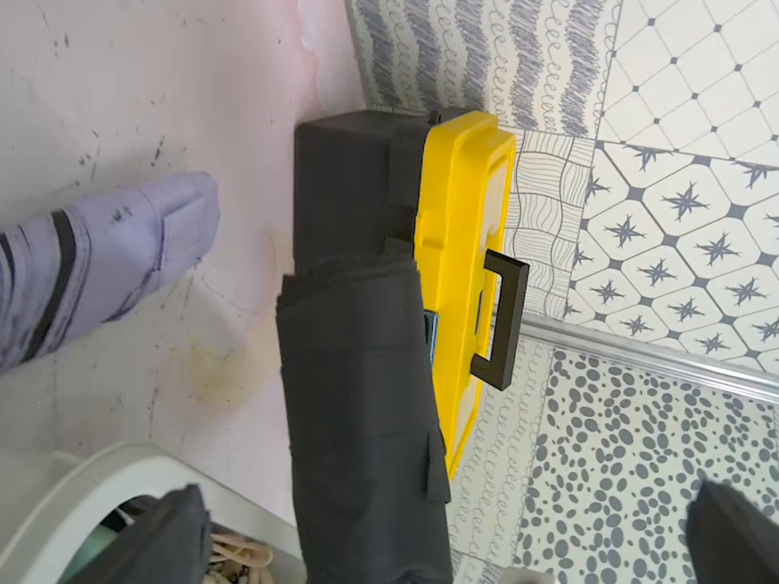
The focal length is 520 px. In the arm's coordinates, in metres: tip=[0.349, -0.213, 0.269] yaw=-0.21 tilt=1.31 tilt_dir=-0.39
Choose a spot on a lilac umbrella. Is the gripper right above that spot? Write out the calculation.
Lilac umbrella: pixel (43, 289)
Going straight down, the gripper lands: left of the picture
Error right in the picture ~ 0.070 m
Error up in the picture ~ -0.062 m
Picture right, in the arm's axes = (cos(yaw), sin(yaw)) = (cos(-0.21), sin(-0.21)) = (0.978, -0.208)
Picture up, in the arm's axes = (-sin(yaw), cos(yaw)) = (0.208, 0.978)
Move = error right * picture right + error up * picture up = 0.070 * (0.978, -0.208) + (-0.062) * (0.208, 0.978) = (0.056, -0.075) m
New position = tip + move = (0.349, -0.213) + (0.056, -0.075) = (0.405, -0.288) m
Length of the move = sqrt(0.056**2 + (-0.075)**2) = 0.094 m
Lined up (within 0.02 m)? 0.094 >= 0.02, so no
